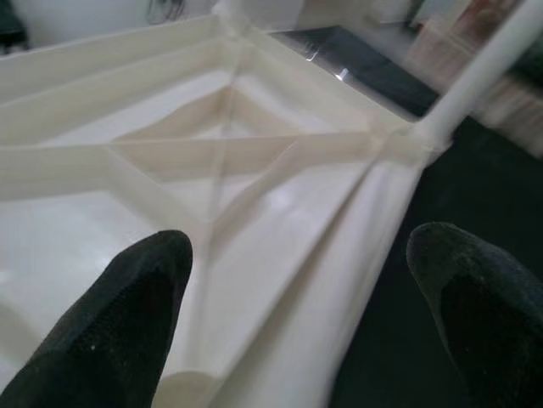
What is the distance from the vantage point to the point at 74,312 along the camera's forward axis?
0.062 m

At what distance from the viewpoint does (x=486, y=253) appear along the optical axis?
74 mm

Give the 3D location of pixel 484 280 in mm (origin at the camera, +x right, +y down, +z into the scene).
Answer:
(42, 16, 69)

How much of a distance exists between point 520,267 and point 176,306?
0.255 feet

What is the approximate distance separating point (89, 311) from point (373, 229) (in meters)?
0.182

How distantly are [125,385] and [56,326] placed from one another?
1.7 cm

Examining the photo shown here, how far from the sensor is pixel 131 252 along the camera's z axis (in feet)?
0.260

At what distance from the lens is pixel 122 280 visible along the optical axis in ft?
0.225

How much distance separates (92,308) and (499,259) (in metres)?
0.081

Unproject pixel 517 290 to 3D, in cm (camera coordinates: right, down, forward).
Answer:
(4.6, 1.6, 6.4)

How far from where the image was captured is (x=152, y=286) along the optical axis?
0.073m

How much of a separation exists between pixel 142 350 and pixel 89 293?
1.6cm

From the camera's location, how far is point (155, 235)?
0.299 feet

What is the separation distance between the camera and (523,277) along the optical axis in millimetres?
67

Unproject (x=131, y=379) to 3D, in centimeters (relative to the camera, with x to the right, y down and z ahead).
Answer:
(-2.8, 3.4, 6.6)

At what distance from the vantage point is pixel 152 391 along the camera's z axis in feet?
0.244

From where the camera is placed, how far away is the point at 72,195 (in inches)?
6.74

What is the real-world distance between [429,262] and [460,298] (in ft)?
0.048
